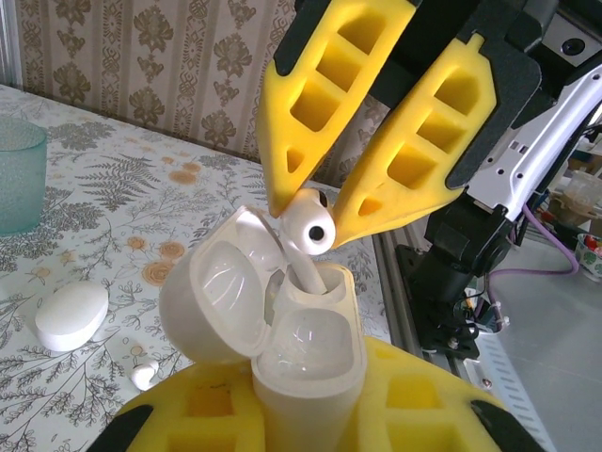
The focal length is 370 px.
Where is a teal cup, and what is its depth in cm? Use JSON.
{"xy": [19, 174], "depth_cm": 32.3}
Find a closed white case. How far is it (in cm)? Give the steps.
Location: (71, 314)
Endpoints: (52, 295), (92, 335)
Apparent size = √((92 − 52)² + (335 − 295)²) = 57 px
Actual size ≈ 4.5 cm
Distance = focal length × actual size / apparent size = 370 × 4.5 / 57 = 29.2 cm
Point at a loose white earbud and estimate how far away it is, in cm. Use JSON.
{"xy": [144, 376], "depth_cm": 27.3}
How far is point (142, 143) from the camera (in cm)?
60.6
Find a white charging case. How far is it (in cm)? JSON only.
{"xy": [314, 352], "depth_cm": 7.0}
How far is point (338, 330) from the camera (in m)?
0.076
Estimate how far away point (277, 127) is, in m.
0.095
